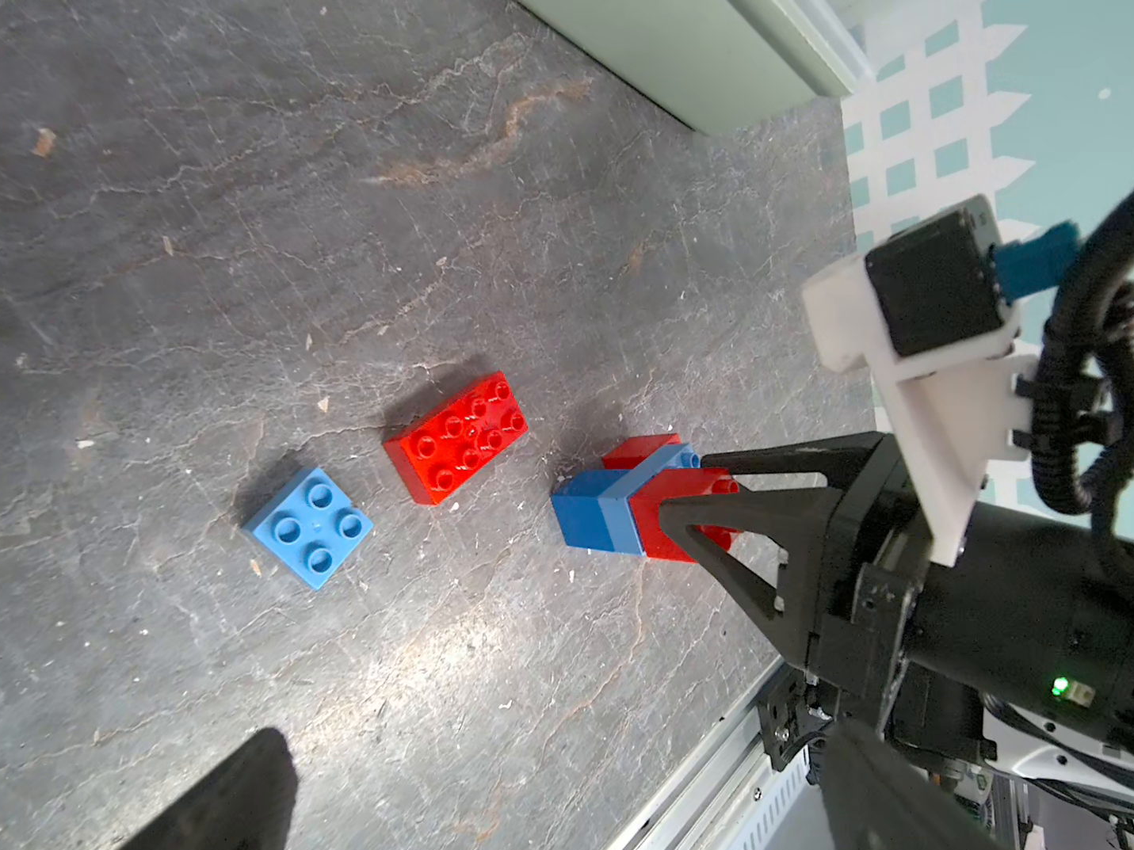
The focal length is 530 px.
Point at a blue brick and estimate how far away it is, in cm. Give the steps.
Position in the image: (307, 526)
Opposite edges: (277, 494), (344, 561)
Apparent size = √((344 − 277)² + (561 − 494)²) = 95 px
Physical size ≈ 3.3 cm
Depth = focal length × physical size / apparent size = 530 × 3.3 / 95 = 18.4 cm
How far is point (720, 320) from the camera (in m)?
0.427
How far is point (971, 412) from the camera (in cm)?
15.8
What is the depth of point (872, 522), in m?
0.179
